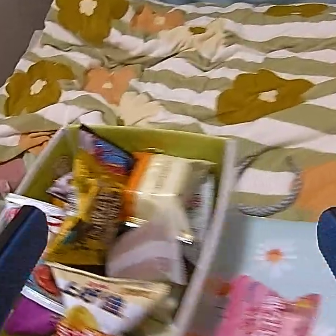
- Find the distance between the spot at [142, 11] and the camera.
- 45.0 inches, roughly.
- Say whether the spot at [314, 167] is located less than 60 inches from the camera that shot this. Answer yes or no.
- yes
- If you measured from the camera, would the flowered bed at pixel [335, 96] or the spot at [306, 310] be closer?
- The spot at [306, 310], by the look of it.
- What's the camera depth reading for the spot at [183, 155]?
- It's roughly 15.8 inches from the lens.
- Measure the spot at [306, 310] to the flowered bed at pixel [335, 96], straight line.
- My estimate is 23.8 inches.
- Looking at this photo, what's the depth of the spot at [134, 322]?
- That's 10.1 inches.
- Depth reading at the spot at [209, 27]?
- Depth: 40.9 inches.
